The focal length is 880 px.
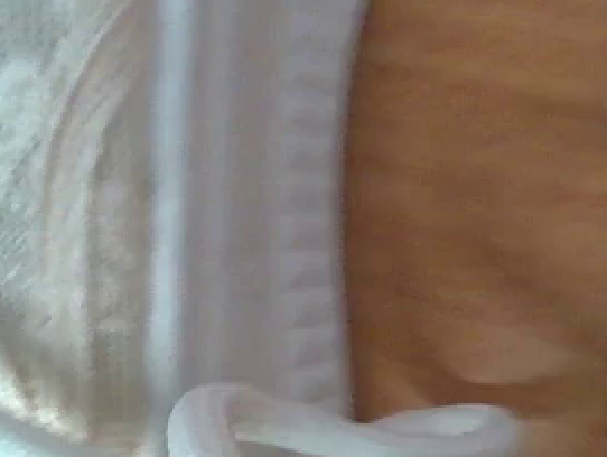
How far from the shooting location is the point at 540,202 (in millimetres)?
115

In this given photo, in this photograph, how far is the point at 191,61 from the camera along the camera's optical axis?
10.9 cm

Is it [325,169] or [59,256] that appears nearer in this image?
[59,256]

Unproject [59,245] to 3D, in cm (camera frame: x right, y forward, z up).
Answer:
(-2.9, 10.5, -0.2)

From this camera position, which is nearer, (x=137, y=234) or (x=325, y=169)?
(x=137, y=234)

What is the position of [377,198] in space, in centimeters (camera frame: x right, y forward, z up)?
(1.1, 12.7, 0.4)

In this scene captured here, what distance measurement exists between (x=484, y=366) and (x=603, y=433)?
1.8 centimetres

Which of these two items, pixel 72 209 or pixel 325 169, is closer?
pixel 72 209

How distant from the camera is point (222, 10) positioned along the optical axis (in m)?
0.113

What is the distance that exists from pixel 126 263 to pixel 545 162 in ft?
0.179

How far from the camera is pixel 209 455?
0.082 metres

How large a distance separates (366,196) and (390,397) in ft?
0.096

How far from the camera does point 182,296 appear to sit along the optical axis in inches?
4.17

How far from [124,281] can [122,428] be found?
0.058 feet

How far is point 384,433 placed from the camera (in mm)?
111

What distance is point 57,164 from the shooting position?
0.106 m

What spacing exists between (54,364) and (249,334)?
0.079ft

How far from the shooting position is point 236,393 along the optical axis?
0.094 m

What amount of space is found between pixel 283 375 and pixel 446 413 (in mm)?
23

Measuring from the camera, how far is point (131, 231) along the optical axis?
0.347 ft

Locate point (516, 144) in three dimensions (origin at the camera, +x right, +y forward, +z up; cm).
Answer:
(2.8, 11.7, 1.1)
